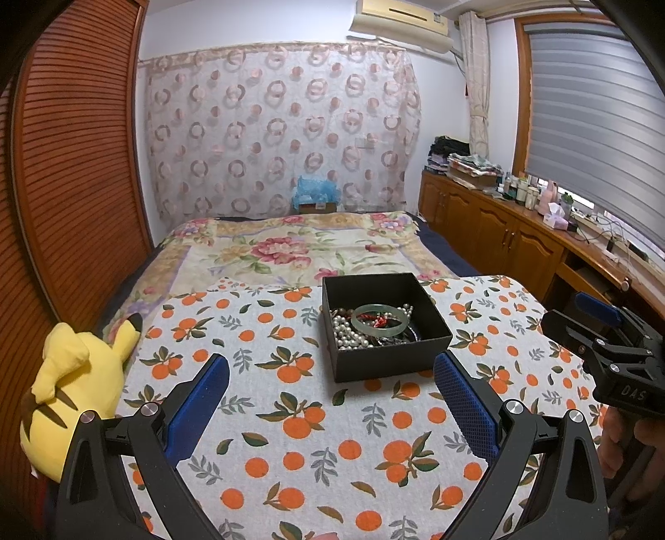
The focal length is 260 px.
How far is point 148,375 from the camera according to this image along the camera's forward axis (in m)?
0.242

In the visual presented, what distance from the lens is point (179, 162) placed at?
163.7 cm

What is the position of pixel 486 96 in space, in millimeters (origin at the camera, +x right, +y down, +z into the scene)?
(1281, -1550, 1414)

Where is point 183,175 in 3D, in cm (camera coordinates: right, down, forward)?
(-121.9, -87.5, 170.4)

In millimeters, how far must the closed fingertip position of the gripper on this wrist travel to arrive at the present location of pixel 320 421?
139

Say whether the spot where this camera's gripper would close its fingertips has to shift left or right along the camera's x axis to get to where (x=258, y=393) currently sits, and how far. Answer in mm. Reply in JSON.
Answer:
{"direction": "left", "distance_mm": 78}

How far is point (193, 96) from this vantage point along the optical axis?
1370 millimetres

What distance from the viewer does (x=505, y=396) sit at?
23.5 cm

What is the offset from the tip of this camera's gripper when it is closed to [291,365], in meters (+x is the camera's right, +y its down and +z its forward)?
(-0.046, 0.060, 0.151)

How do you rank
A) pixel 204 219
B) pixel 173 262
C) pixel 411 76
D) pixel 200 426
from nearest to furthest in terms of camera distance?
pixel 200 426
pixel 173 262
pixel 204 219
pixel 411 76

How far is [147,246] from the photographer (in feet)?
3.421

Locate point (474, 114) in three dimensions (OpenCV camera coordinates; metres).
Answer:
(1.184, -1.413, 1.548)

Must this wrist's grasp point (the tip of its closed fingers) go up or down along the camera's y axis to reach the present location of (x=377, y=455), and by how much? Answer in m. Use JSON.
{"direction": "down", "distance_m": 0.124}

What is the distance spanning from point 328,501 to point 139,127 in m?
2.458

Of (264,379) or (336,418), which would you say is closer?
(336,418)

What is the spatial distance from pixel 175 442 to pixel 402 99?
2.364 meters

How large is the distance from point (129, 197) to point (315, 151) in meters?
1.462

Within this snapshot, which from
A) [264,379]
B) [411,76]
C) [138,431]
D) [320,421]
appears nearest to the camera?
[138,431]

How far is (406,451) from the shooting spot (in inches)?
7.70

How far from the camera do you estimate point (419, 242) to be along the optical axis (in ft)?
4.142

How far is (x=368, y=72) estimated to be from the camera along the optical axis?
153.6 centimetres

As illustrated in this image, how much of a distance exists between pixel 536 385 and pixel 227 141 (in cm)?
218.1

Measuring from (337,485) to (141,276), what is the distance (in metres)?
0.992

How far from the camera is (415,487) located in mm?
164

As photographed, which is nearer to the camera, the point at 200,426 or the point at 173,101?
the point at 200,426

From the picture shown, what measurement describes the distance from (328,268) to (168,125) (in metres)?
1.809

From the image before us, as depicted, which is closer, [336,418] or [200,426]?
[200,426]
